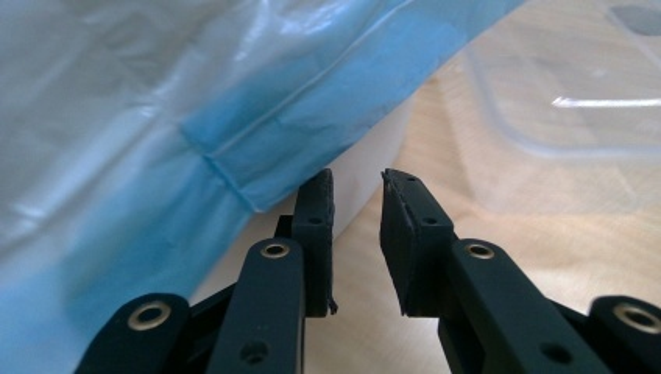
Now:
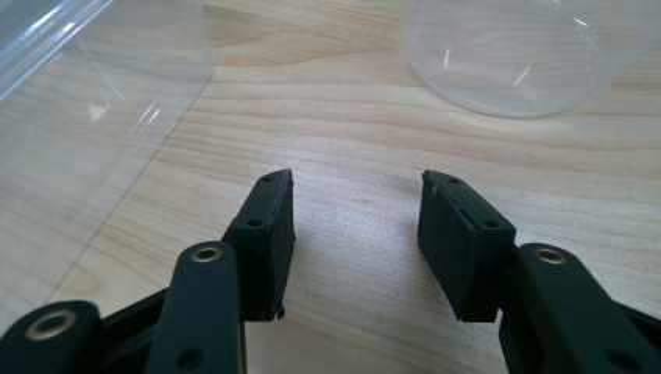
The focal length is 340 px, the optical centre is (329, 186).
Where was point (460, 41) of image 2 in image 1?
out of view
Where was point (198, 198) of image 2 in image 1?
out of view
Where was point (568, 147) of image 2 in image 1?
out of view
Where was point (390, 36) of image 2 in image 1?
out of view
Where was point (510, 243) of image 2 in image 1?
on the gripper
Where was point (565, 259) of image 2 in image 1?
on the gripper
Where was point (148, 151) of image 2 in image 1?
out of view
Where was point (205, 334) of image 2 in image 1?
on the gripper
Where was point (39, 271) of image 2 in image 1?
out of view
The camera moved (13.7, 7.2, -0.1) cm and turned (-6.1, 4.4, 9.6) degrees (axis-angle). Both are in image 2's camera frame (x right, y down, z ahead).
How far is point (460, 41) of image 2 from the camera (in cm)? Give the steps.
Match in image 1: out of view, so can't triangulate
Depth ≈ 15.6 cm
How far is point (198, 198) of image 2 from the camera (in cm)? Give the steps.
Match in image 1: out of view, so can't triangulate
Depth ≈ 12.2 cm
